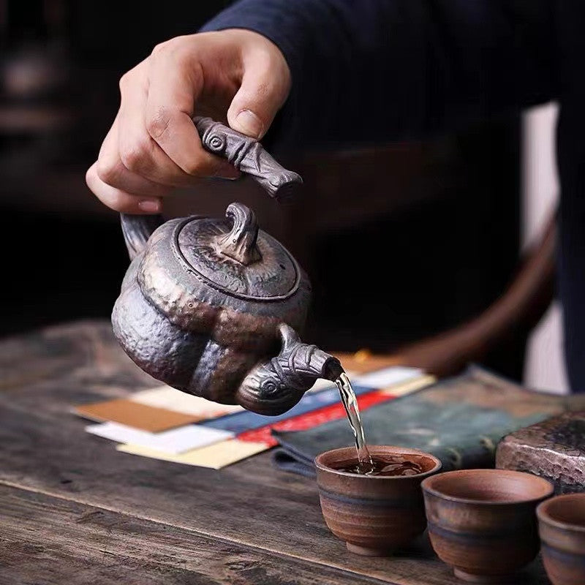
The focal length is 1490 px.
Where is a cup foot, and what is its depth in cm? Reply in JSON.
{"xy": [368, 550], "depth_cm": 76.9}
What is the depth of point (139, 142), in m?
0.890
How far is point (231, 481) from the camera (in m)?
0.913
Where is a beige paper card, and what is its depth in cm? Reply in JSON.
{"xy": [203, 453], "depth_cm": 96.6}
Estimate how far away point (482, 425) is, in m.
0.983
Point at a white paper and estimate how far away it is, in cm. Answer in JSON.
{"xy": [163, 438], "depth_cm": 99.8}
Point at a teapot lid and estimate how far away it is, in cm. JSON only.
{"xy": [236, 256], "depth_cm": 80.8}
